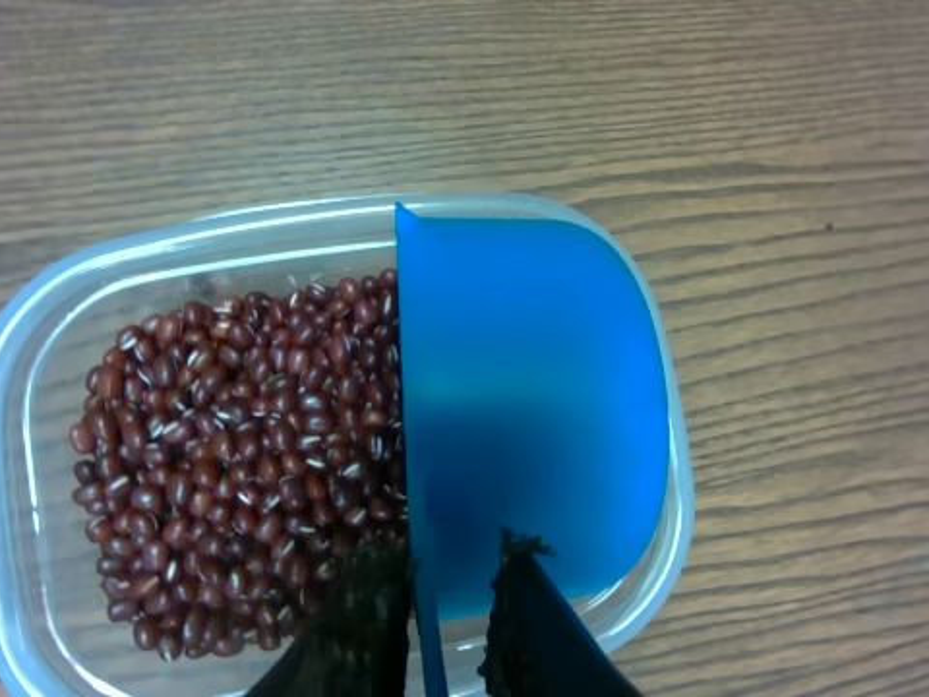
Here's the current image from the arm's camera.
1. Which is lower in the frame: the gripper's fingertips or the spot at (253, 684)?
The spot at (253, 684).
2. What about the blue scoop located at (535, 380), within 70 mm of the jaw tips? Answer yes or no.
Yes.
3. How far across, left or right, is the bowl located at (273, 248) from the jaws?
4.4 cm left.
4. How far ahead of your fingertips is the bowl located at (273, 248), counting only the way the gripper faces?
7.3 cm.
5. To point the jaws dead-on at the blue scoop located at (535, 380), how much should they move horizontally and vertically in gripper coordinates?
1.3 cm right, 2.2 cm up.
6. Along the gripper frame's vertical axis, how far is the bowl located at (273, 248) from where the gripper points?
3.0 cm up.
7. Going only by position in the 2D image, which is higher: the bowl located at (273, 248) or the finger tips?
The bowl located at (273, 248).
